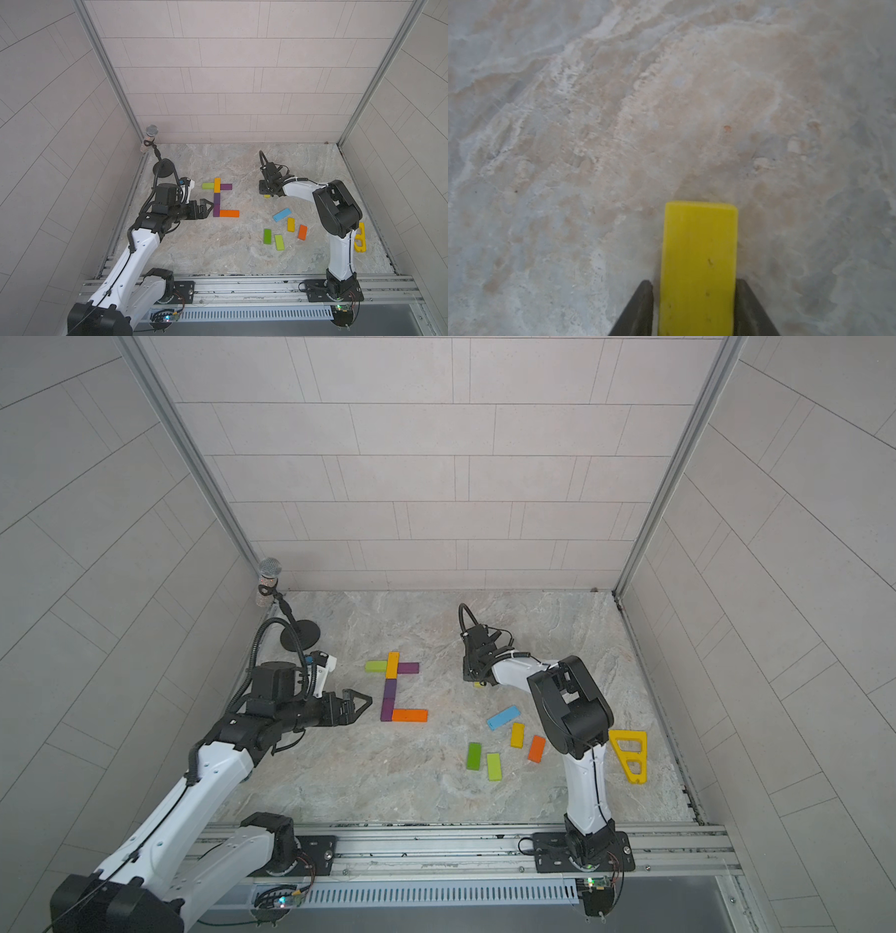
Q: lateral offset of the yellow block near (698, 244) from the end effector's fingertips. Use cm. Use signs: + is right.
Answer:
0.2
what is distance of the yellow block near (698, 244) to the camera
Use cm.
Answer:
8.8
